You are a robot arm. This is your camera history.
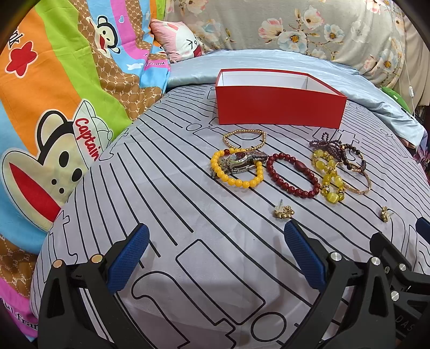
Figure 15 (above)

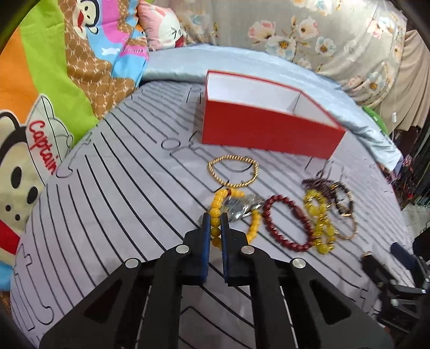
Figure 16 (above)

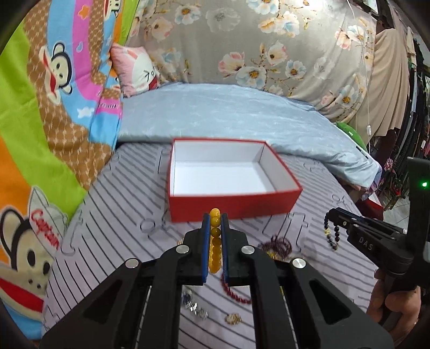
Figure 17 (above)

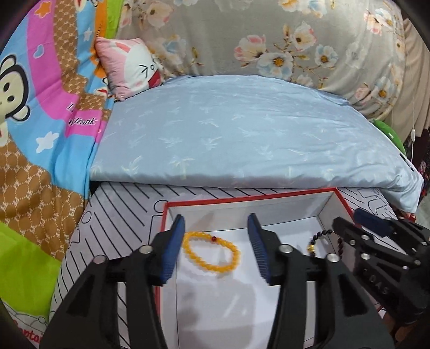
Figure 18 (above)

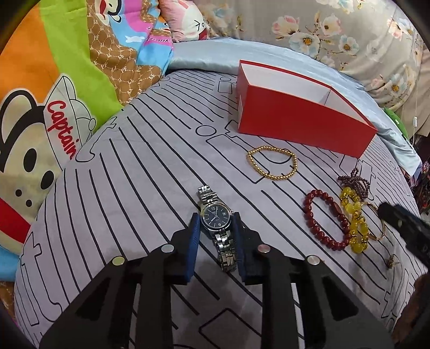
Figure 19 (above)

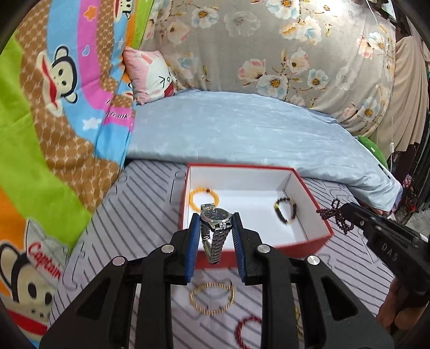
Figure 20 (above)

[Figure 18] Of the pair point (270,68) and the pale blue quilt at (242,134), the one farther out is point (270,68).
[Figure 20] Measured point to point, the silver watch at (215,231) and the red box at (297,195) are 265 mm apart.
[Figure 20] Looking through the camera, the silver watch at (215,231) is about 112 mm away.
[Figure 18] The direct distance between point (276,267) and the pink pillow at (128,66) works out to 803 mm.
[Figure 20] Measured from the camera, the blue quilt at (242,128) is 568 mm away.
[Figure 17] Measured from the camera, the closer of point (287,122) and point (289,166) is point (289,166).
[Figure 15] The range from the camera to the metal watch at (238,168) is 183 mm.
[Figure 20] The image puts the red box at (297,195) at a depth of 313 mm.
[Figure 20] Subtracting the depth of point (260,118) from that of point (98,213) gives -444 mm.
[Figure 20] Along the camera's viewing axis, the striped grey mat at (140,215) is 275 mm out.
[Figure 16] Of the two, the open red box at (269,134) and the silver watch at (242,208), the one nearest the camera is the silver watch.
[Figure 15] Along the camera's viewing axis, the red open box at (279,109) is 230 mm out.
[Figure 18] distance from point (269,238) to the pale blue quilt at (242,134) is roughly 286 mm
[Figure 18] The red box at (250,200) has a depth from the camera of 179 mm.
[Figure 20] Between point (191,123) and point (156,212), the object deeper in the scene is point (191,123).
